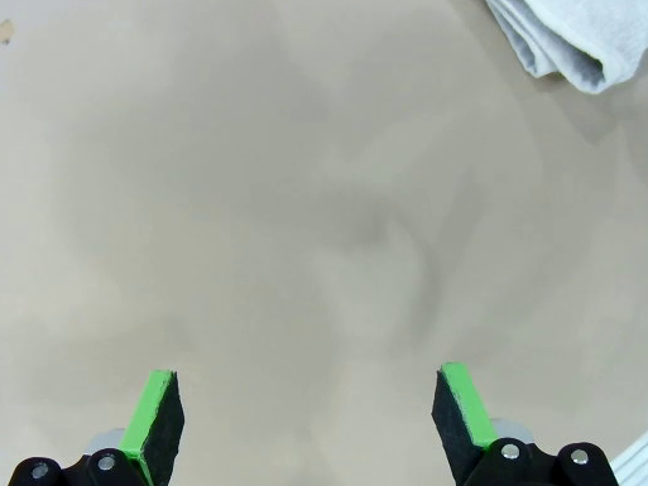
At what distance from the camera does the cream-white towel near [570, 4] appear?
Approximately 0.246 m.
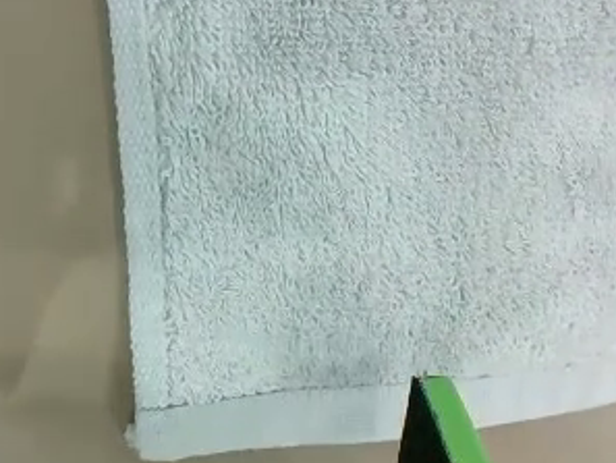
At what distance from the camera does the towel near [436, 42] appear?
Approximately 0.138 m.
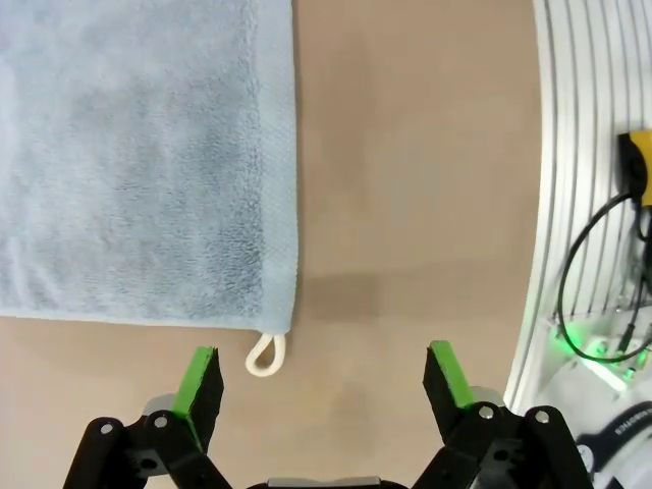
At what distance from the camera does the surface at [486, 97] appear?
Approximately 0.168 m.
